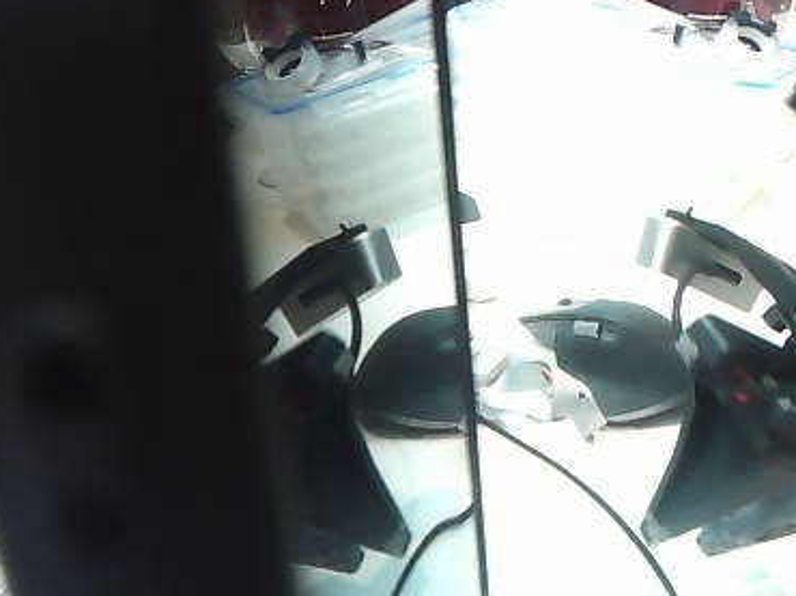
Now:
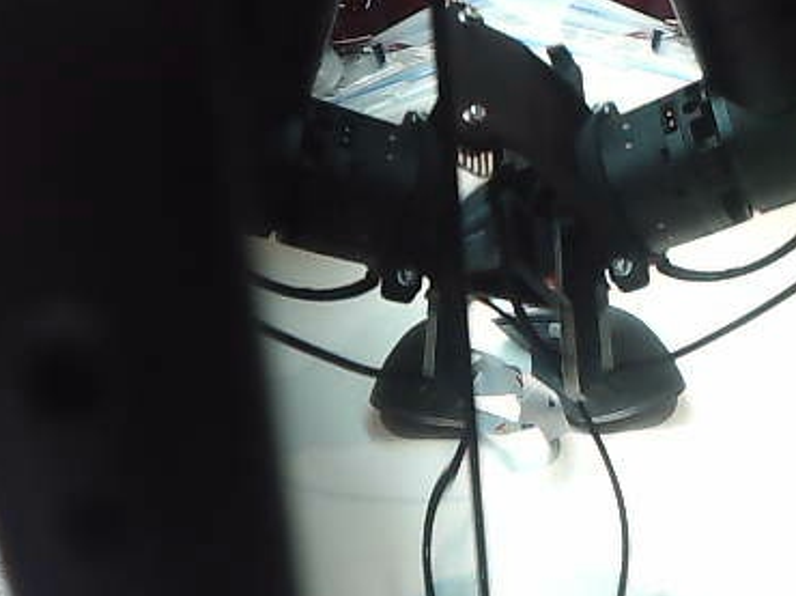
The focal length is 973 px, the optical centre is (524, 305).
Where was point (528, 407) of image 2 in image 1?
[558, 403]
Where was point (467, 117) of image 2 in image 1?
moved
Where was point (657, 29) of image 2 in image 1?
[679, 23]
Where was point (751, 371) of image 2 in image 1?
hidden
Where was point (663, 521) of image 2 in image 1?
hidden
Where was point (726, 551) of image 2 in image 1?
[755, 548]
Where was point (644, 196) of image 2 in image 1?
moved
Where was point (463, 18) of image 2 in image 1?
moved
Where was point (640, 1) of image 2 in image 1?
out of view
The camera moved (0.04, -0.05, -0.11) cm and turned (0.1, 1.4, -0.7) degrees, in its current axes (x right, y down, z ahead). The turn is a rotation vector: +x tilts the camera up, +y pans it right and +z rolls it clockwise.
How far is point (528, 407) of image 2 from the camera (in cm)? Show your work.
Same point in image 1: (558, 403)
Lens distortion: small
Corrected for the turn = (558, 403) rotated by (-0.1, -1.4, 0.7) degrees = (533, 405)
Disparity in x = 533 - 528 = 5 px, too small to triangulate
Depth ≈ 50.2 cm
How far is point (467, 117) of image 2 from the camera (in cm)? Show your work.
Same point in image 1: it moved, so can't triangulate
Depth ≈ 32.9 cm
